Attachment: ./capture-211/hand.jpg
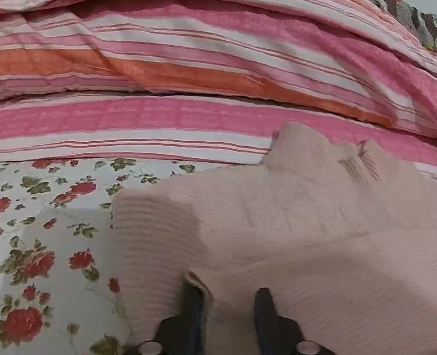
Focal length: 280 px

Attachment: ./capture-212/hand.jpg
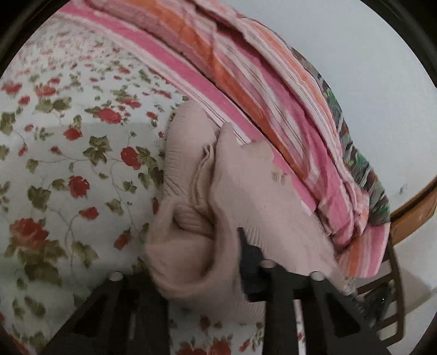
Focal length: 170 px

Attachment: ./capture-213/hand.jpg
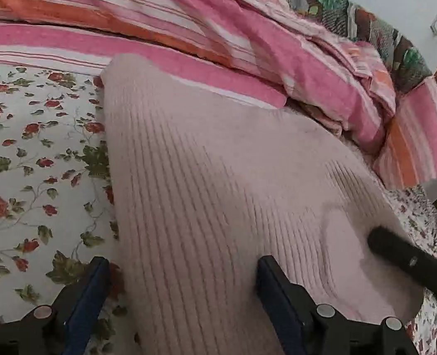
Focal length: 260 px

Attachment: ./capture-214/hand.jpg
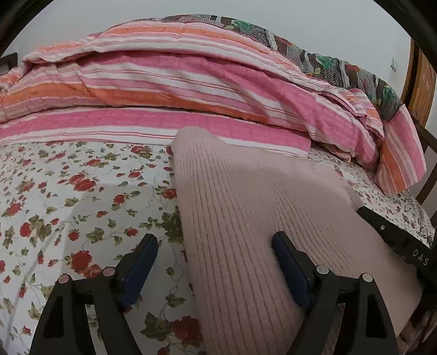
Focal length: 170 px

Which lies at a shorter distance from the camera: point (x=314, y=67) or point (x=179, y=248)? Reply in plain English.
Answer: Should be point (x=179, y=248).
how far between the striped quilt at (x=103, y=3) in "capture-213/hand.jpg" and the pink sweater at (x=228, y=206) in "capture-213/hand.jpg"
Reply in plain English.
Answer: 0.312 m
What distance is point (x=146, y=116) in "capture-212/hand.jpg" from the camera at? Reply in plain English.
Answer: Approximately 0.147 m.
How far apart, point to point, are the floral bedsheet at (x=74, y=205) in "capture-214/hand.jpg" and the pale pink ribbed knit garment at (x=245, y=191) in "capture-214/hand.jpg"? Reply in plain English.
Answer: About 0.162 m apart.
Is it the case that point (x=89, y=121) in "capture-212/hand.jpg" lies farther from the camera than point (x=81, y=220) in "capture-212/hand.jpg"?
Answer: yes
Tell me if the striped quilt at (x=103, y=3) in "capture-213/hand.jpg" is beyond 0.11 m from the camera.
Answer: yes
